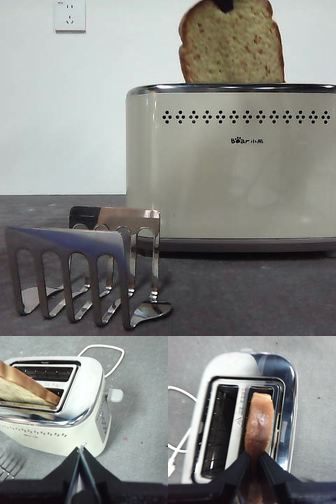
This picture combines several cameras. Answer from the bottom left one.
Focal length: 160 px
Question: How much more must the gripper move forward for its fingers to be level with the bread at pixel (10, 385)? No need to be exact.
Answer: About 0.09 meters

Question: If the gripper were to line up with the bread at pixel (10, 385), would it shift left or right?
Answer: Left

